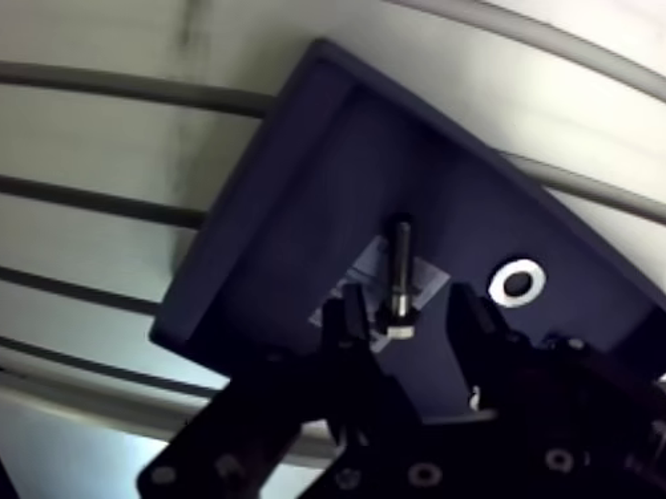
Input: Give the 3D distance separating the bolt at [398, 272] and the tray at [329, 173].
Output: 4 centimeters.
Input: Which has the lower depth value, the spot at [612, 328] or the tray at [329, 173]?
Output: The tray at [329, 173].
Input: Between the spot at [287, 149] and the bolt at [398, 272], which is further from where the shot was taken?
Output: The bolt at [398, 272].
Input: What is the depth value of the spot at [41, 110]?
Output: 17 centimeters.
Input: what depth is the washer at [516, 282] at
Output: 20 centimeters.
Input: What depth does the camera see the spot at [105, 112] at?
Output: 17 centimeters.
